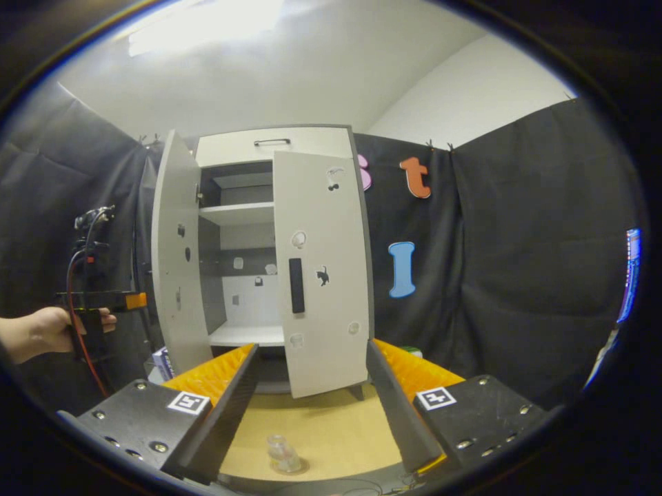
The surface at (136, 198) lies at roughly 66.4 cm from the camera.
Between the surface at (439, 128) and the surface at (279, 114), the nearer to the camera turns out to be the surface at (439, 128).
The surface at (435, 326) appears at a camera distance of 111.7 cm.
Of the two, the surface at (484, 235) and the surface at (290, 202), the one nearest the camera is the surface at (290, 202).
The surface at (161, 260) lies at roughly 33.3 cm from the camera.
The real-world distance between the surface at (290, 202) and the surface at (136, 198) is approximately 74.6 cm.
